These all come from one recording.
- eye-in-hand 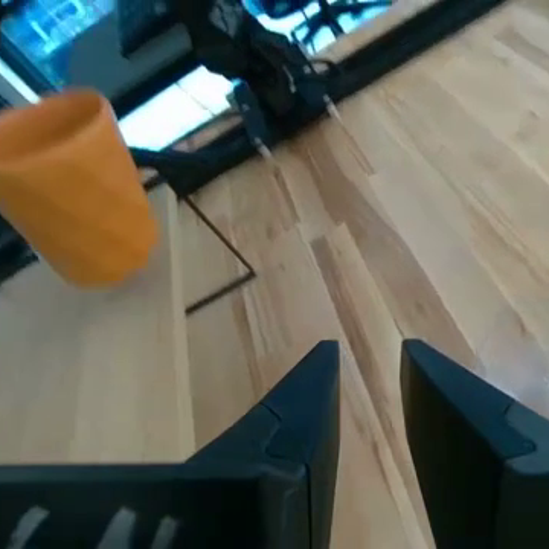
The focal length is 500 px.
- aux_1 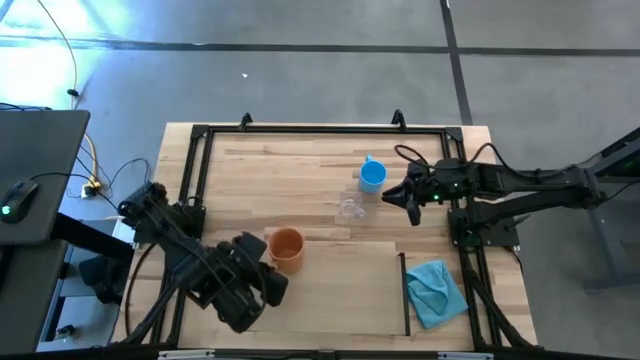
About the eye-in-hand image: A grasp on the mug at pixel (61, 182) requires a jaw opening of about 0.08 meters.
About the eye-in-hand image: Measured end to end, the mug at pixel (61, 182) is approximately 0.12 meters.
